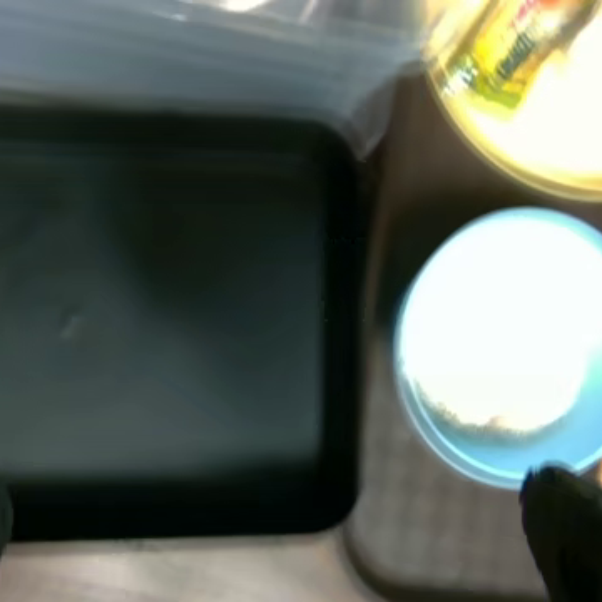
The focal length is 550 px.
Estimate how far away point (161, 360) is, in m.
0.265
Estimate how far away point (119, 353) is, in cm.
26.3
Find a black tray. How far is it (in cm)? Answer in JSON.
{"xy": [61, 281], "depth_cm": 26.1}
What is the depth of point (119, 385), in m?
0.262
